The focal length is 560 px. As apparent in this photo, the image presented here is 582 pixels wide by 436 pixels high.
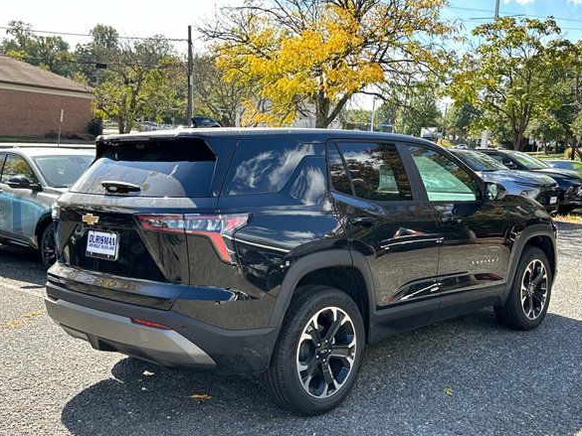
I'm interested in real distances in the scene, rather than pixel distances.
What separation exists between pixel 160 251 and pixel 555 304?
5.04 meters

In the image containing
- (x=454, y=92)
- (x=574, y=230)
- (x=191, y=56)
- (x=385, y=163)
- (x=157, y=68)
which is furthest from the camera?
(x=157, y=68)

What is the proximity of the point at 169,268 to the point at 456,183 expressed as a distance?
269 centimetres

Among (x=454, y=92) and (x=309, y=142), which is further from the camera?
(x=454, y=92)

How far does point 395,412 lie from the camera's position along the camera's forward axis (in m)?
3.58

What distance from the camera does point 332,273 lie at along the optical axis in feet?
12.2

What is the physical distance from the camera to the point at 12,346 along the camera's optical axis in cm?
457

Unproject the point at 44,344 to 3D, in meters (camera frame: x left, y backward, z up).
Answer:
(2.03, -4.63, -1.04)

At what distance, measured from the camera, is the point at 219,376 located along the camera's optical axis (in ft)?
13.4

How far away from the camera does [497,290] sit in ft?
16.0

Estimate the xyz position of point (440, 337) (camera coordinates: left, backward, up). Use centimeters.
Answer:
(-136, -507, -109)

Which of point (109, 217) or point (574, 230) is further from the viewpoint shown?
point (574, 230)

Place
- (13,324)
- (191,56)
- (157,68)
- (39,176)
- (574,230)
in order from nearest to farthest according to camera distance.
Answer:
1. (13,324)
2. (39,176)
3. (574,230)
4. (191,56)
5. (157,68)

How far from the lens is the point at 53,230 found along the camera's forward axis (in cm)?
687

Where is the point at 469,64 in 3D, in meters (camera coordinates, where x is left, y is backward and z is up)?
(-5.38, -16.82, 4.66)

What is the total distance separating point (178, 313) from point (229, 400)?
1025 millimetres

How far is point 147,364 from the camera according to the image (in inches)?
168

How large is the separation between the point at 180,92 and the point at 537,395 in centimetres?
5216

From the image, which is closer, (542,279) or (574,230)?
(542,279)

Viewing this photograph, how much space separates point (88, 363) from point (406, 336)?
272 cm

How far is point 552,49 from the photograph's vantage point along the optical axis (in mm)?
21313

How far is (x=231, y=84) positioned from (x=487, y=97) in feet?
51.9

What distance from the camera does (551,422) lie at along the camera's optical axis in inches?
138
